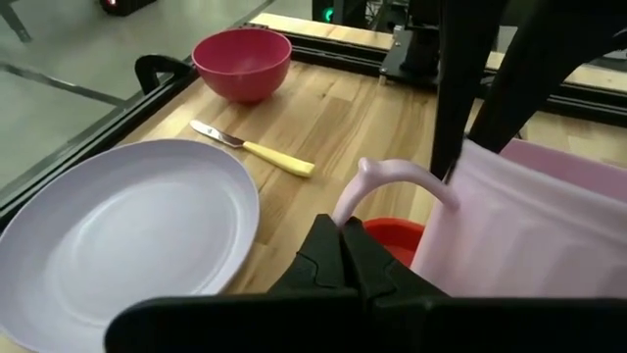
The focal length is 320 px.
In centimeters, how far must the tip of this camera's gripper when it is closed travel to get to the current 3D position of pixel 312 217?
25.6

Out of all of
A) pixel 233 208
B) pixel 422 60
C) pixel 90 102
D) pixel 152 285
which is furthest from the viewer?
pixel 90 102

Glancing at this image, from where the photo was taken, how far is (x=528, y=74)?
0.087 metres

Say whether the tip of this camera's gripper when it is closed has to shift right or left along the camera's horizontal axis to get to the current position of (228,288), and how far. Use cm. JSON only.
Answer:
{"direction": "left", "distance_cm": 9.4}

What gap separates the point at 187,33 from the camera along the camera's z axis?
2.787 m

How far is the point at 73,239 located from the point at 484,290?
39.8 cm

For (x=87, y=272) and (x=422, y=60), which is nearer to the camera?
(x=87, y=272)

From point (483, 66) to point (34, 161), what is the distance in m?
2.294

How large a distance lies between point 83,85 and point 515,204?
9.203ft

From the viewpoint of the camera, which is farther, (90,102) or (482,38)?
(90,102)

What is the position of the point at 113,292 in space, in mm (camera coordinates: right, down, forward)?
(-194, 109, 302)

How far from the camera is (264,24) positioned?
699 millimetres

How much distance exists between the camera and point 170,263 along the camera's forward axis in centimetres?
32.3

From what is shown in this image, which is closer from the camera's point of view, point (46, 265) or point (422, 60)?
point (46, 265)

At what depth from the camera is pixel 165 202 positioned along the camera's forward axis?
1.238 ft

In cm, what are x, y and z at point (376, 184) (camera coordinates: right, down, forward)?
(1.8, 0.2, 9.5)

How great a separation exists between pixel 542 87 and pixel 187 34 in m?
3.188

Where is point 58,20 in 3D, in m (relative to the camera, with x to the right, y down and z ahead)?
(-2.465, -1.526, 3.009)

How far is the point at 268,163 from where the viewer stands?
0.425 m

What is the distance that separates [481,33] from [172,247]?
33.7 cm

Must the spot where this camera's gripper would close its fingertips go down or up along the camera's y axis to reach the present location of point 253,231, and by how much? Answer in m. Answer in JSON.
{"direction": "down", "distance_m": 0.034}

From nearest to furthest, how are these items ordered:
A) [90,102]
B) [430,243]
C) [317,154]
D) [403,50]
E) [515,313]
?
[515,313]
[430,243]
[317,154]
[403,50]
[90,102]

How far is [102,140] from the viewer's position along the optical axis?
431mm

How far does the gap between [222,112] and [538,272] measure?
1.583 ft

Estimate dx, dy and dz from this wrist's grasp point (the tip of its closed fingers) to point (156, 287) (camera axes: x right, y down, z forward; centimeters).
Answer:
(-16.5, 8.6, 19.6)

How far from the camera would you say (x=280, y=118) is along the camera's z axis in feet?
1.613

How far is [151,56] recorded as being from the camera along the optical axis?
0.527 meters
